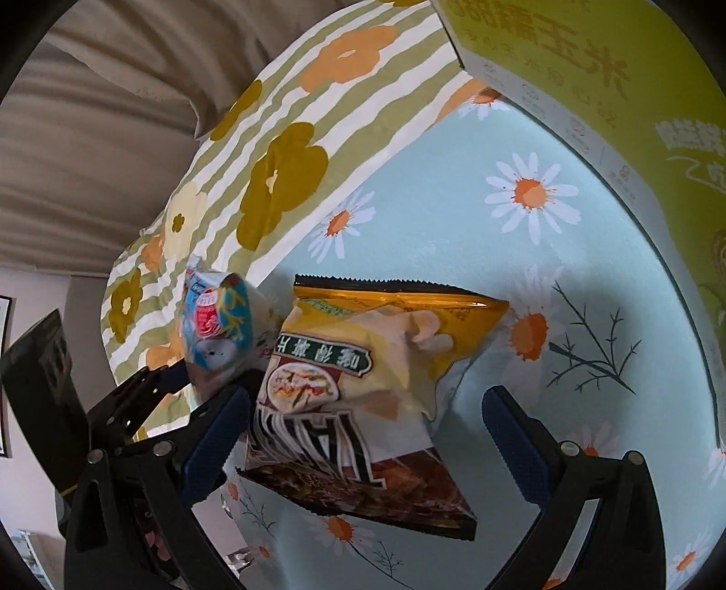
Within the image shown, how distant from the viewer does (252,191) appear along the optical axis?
22.02 inches

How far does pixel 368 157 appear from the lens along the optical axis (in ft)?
1.343

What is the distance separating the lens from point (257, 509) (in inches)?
7.73

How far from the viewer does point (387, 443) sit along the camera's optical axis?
9.0 centimetres

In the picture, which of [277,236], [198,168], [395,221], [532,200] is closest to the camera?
[532,200]

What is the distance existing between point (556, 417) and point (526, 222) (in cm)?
9.9

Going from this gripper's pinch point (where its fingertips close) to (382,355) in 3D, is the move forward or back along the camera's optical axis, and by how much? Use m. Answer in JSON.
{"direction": "back", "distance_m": 0.029}

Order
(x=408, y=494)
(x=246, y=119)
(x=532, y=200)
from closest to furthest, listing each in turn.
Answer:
(x=408, y=494), (x=532, y=200), (x=246, y=119)

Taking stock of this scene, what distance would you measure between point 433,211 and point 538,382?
0.357 ft

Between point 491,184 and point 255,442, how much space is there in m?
0.175

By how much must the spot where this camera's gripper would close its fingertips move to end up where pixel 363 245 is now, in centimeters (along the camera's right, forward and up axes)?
(-0.2, 4.4, 7.7)

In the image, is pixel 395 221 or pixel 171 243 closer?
pixel 395 221

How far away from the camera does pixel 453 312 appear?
114 millimetres

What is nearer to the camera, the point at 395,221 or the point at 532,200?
the point at 532,200

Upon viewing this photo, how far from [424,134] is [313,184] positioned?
0.338 m

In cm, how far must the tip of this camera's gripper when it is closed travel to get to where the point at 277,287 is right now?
12.0

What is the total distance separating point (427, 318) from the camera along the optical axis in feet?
0.370

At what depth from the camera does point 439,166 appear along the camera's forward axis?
0.153 meters

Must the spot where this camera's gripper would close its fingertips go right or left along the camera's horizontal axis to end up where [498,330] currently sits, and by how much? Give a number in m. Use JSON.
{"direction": "right", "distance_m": 0.064}

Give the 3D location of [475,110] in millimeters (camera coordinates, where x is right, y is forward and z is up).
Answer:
(78, 147, 140)

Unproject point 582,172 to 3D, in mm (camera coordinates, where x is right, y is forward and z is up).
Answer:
(121, 104, 76)

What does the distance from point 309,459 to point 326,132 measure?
56.0 centimetres

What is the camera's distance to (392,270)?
6.26 inches

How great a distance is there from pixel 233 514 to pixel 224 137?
0.976 m

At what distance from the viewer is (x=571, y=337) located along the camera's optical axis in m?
0.105

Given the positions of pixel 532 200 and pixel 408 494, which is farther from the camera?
pixel 532 200

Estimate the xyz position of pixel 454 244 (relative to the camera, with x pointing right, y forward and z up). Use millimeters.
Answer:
(48, 142, 35)
